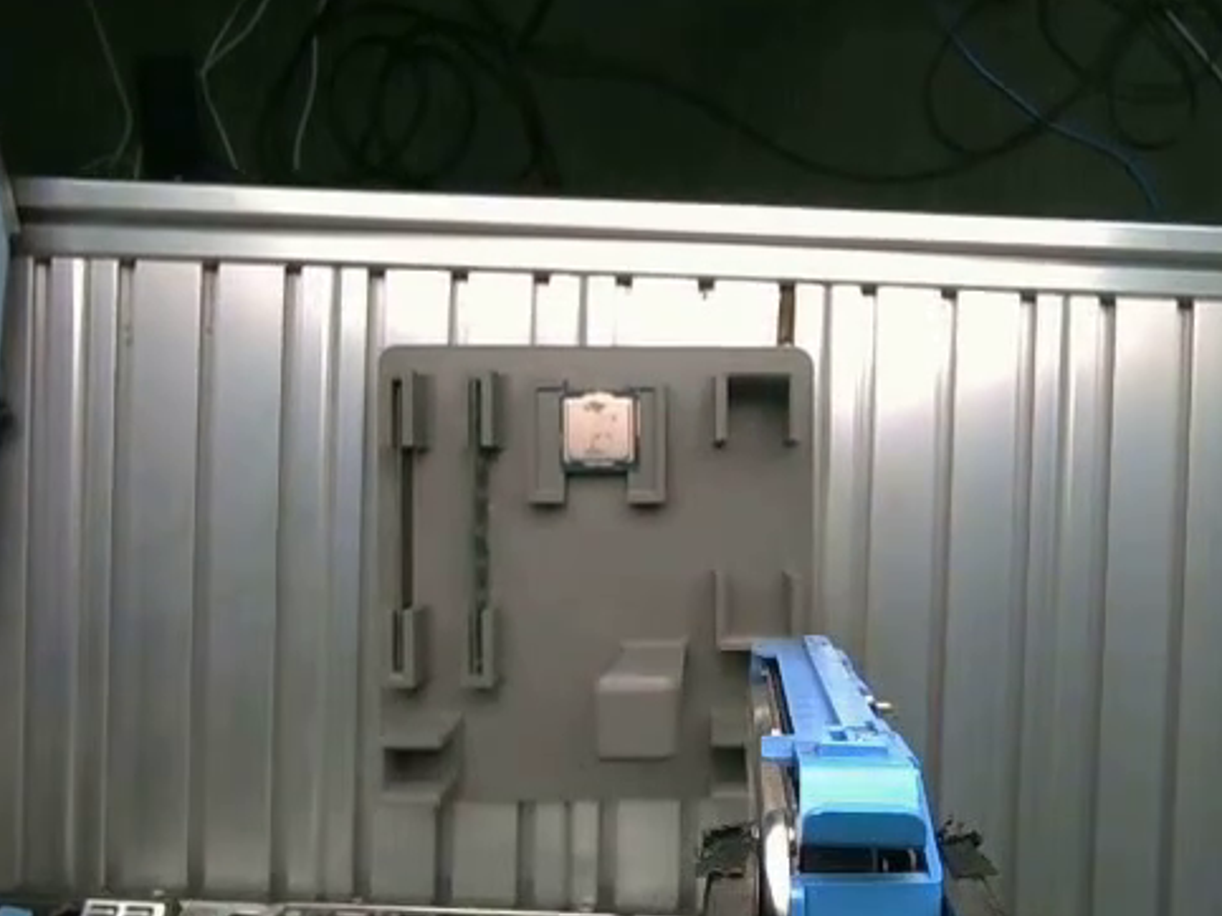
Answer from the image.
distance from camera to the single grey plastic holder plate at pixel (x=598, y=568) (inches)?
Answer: 18.8 inches
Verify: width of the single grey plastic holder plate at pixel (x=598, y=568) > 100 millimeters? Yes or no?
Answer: Yes
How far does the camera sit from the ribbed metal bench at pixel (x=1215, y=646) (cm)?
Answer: 49.8 centimeters
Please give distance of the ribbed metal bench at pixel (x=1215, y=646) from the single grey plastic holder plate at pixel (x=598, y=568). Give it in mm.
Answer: 308 millimeters
